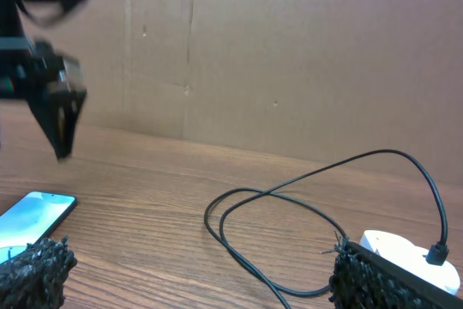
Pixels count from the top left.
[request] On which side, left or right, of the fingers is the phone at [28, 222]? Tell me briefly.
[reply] Left, I think.
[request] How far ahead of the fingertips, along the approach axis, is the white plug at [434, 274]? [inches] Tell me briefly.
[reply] 4.9 inches along the approach axis.
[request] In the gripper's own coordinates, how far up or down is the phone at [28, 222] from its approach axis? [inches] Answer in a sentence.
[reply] It's 6.1 inches down in the gripper's frame.
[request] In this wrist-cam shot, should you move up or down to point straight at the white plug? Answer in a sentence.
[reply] Move the hand down.
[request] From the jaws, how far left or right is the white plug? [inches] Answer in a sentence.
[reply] It's 8.8 inches to the right.
